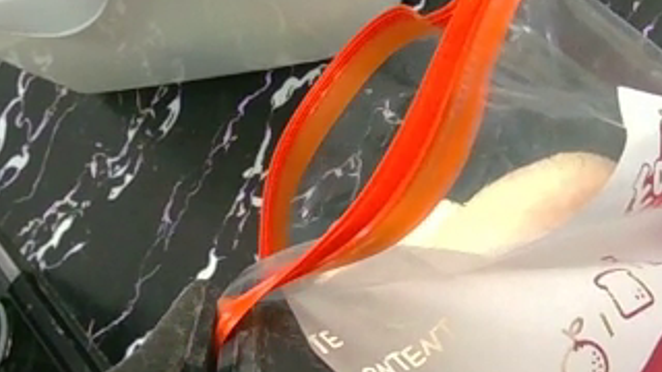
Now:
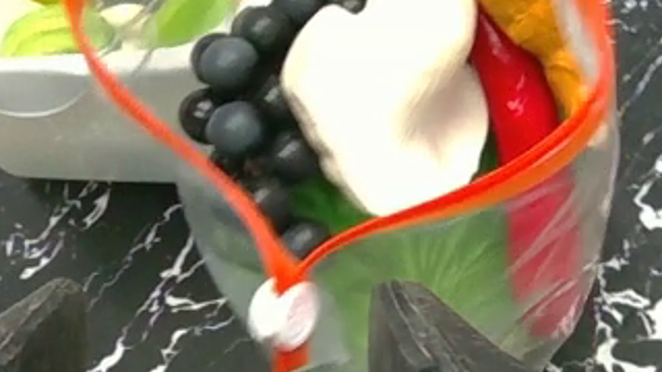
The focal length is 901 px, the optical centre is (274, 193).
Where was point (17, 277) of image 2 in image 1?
[106, 199]
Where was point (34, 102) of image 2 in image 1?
[68, 18]
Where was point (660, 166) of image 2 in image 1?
out of view
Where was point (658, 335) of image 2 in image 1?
out of view
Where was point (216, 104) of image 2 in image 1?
moved
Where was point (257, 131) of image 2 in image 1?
moved
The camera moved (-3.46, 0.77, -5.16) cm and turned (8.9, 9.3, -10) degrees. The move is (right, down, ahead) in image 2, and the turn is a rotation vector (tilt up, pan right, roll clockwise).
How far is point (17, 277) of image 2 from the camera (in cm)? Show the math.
In image 1: (106, 199)
Lens distortion: small
Corrected for the turn = (106, 199) rotated by (-8.9, -9.3, 10) degrees = (-65, 299)
Parallax in x = -65 - 17 = -82 px
Pixels from centre = -65 - 274 = -339 px
Depth = (focal length · move right - pixels from centre · move ahead) / parallax = (901 · (-3.46) - (-339) · (-5.16)) / (-82) = (-3117.46 - 1749.24) / (-82) = -4866.7 / (-82) = 59.3 cm
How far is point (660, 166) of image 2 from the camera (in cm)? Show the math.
In image 1: out of view, so can't triangulate
Depth ≈ 44.1 cm
